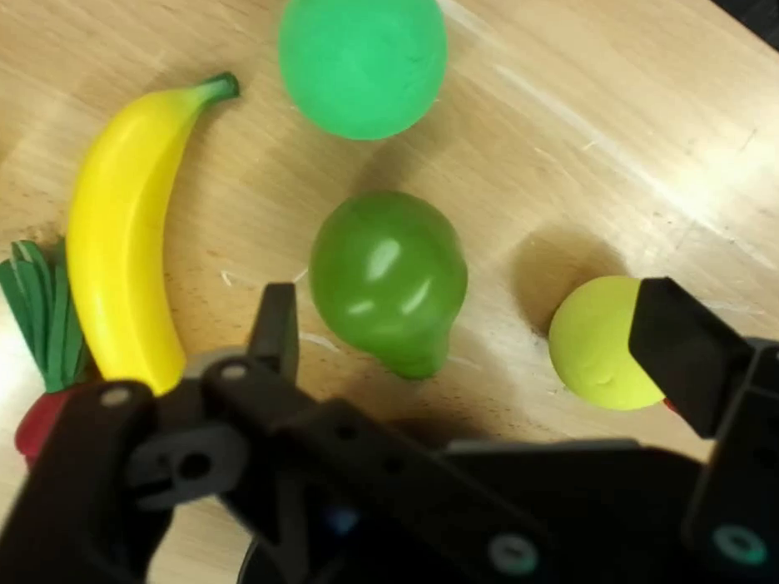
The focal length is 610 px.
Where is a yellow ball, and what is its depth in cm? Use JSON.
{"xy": [595, 352], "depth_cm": 25.5}
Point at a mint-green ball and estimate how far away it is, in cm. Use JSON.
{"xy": [364, 61], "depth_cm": 20.9}
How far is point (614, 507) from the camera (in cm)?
8.2
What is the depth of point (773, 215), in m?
0.286
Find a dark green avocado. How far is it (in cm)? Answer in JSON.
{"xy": [388, 271], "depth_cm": 22.3}
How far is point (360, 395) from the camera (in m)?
0.310
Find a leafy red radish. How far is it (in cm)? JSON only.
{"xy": [51, 309], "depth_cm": 26.6}
